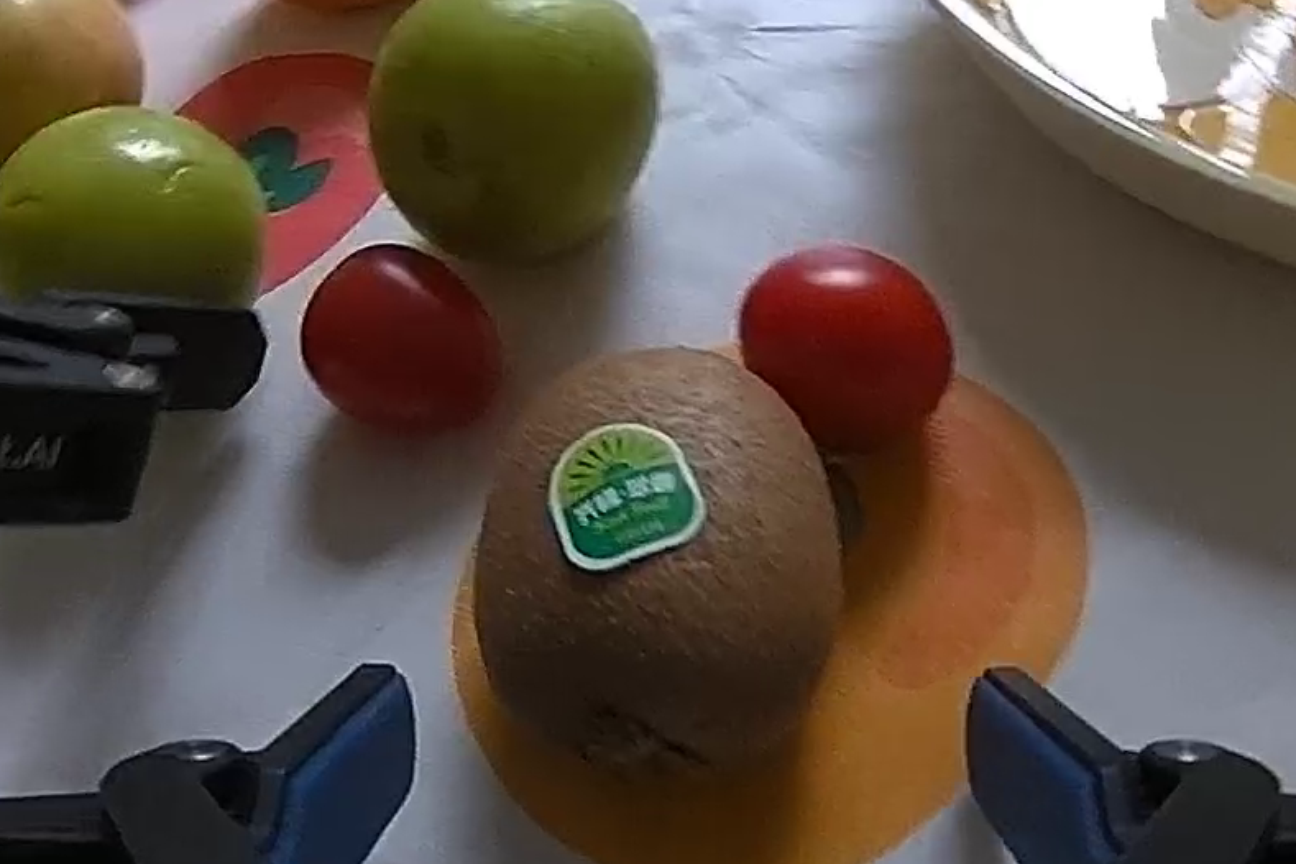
Give me the width of the kiwi, please. No need to be exact. Tell me briefly.
Answer:
5cm wide.
Camera-to-kiwi range? No need to be exact. Tell me briefly.
Answer:
Looks like 14cm.
